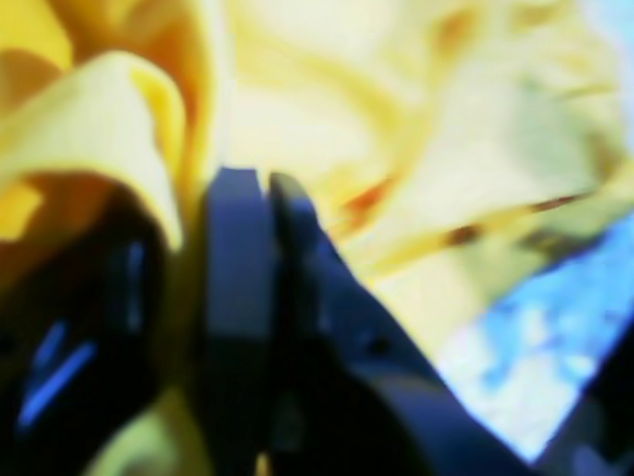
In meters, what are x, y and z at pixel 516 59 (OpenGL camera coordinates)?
(0.084, 0.076, -0.358)

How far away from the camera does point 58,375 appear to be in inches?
3.14

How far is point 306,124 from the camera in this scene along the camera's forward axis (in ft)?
0.850

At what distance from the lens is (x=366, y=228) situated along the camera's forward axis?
27.0 centimetres

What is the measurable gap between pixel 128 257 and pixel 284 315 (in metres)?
0.021

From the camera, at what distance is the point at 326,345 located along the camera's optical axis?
8.5 centimetres

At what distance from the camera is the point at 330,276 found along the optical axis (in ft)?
0.322

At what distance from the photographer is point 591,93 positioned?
1.328ft

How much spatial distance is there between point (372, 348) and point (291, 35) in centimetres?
18.6

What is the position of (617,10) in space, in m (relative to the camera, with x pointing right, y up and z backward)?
(0.153, 0.117, -0.441)

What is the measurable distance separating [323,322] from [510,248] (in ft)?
0.868

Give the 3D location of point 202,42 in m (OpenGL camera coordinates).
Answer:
(-0.019, 0.031, -0.125)

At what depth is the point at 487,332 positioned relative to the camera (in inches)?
12.89

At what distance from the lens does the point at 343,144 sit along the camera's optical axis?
0.885 ft

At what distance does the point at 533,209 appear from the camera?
35.4 centimetres
